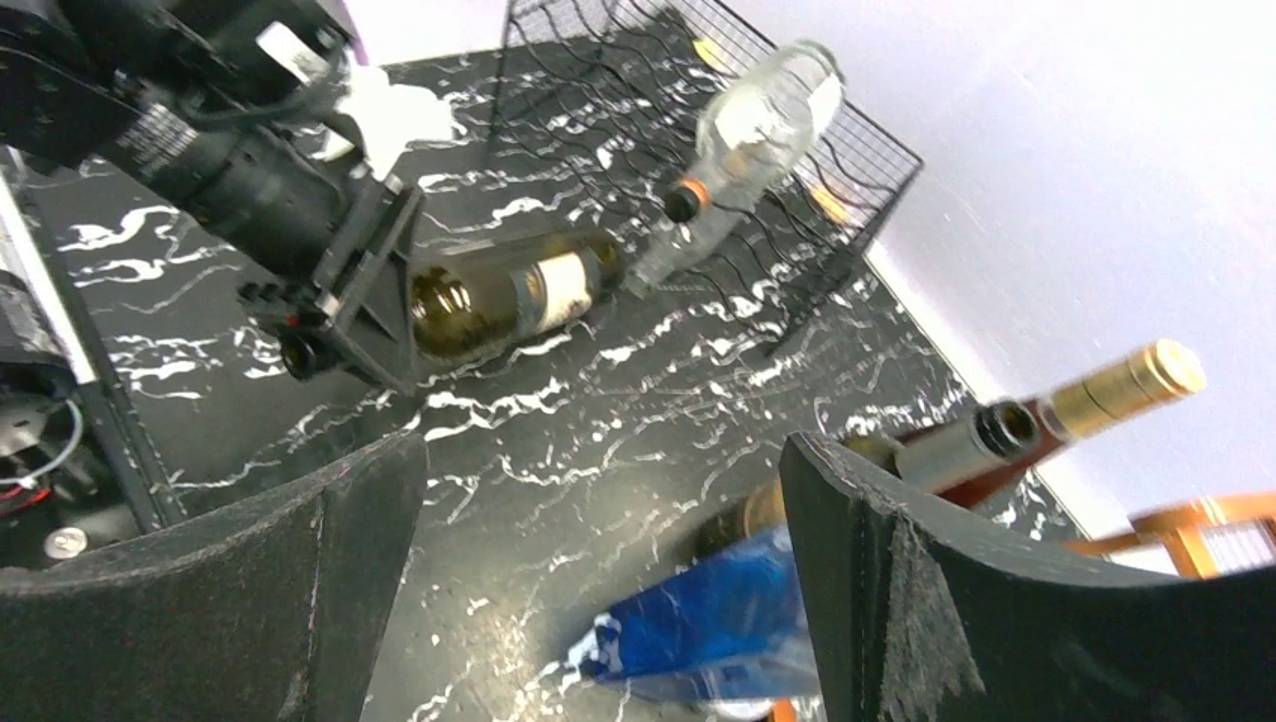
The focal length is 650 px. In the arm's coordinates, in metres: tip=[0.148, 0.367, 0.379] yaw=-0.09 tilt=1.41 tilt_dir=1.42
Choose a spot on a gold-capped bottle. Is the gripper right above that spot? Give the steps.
Gold-capped bottle: at (1114, 391)
Spot straight below the gripper: (463, 648)
Error right in the picture ≈ 0.292 m
Error up in the picture ≈ 0.095 m
Picture right, in the arm's axes = (cos(yaw), sin(yaw)) = (cos(-0.09), sin(-0.09)) = (0.996, -0.090)
Picture up, in the arm's axes = (-sin(yaw), cos(yaw)) = (0.090, 0.996)
Move = error right × picture right + error up × picture up = 0.292 × (0.996, -0.090) + 0.095 × (0.090, 0.996) = (0.299, 0.068) m
Target = tip + move = (0.148, 0.367) + (0.299, 0.068) = (0.447, 0.435) m
Length of the move = √(0.299² + 0.068²) = 0.307 m
Lined up (within 0.02 m)? 0.307 ≥ 0.02, so no
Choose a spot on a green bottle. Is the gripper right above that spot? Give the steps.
Green bottle: at (512, 294)
Spot straight below the gripper: (463, 648)
Error right in the picture ≈ -0.002 m
Error up in the picture ≈ 0.211 m
Picture right, in the arm's axes = (cos(yaw), sin(yaw)) = (cos(-0.09), sin(-0.09)) = (0.996, -0.090)
Picture up, in the arm's axes = (-sin(yaw), cos(yaw)) = (0.090, 0.996)
Move = error right × picture right + error up × picture up = -0.002 × (0.996, -0.090) + 0.211 × (0.090, 0.996) = (0.017, 0.210) m
Target = tip + move = (0.148, 0.367) + (0.017, 0.210) = (0.165, 0.577) m
Length of the move = √(0.017² + 0.210²) = 0.211 m
Lined up (within 0.02 m)? 0.211 ≥ 0.02, so no
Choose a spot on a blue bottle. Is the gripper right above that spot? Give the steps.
Blue bottle: at (707, 617)
Spot straight below the gripper: (463, 648)
Error right in the picture ≈ 0.105 m
Error up in the picture ≈ -0.004 m
Picture right, in the arm's axes = (cos(yaw), sin(yaw)) = (cos(-0.09), sin(-0.09)) = (0.996, -0.090)
Picture up, in the arm's axes = (-sin(yaw), cos(yaw)) = (0.090, 0.996)
Move = error right × picture right + error up × picture up = 0.105 × (0.996, -0.090) + (-0.004) × (0.090, 0.996) = (0.104, -0.013) m
Target = tip + move = (0.148, 0.367) + (0.104, -0.013) = (0.252, 0.354) m
Length of the move = √(0.104² + (-0.013)²) = 0.105 m
Lined up (within 0.02 m)? 0.105 ≥ 0.02, so no
